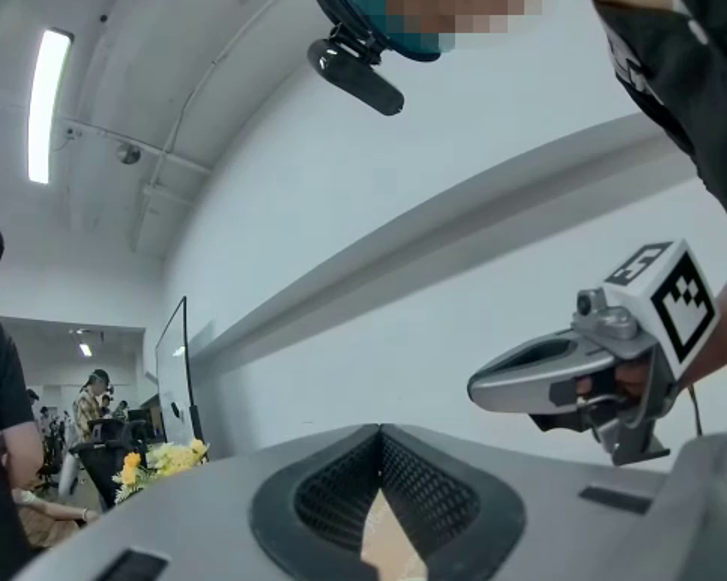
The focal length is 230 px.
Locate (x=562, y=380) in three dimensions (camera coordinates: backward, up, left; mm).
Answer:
(-110, -57, -129)

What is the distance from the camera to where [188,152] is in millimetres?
1562

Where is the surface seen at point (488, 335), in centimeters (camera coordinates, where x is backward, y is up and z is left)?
(-53.1, -11.4, -32.5)

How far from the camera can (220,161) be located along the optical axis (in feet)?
5.469

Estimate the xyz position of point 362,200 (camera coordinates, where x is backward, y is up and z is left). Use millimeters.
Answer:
(-636, 260, 3)

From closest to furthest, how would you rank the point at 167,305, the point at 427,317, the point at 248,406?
the point at 427,317
the point at 248,406
the point at 167,305

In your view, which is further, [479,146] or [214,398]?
[214,398]

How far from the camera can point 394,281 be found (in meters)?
0.717

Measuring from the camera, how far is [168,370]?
3.980 ft

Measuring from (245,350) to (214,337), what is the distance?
19.3cm

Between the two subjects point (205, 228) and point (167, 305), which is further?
point (167, 305)

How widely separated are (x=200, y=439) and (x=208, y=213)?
1.534 m

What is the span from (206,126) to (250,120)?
0.399m

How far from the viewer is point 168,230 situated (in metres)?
2.242

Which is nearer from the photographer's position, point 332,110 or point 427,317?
point 427,317

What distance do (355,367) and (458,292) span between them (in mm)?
427

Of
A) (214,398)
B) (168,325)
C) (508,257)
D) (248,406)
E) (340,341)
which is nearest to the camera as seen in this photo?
(508,257)

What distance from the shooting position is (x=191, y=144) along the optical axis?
151.9 centimetres

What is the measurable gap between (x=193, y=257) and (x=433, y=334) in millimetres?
1905

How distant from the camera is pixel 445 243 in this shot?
0.636 meters

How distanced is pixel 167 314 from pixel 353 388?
2.459 metres

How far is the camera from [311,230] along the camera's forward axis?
74.6cm

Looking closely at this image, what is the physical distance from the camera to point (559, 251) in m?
0.454
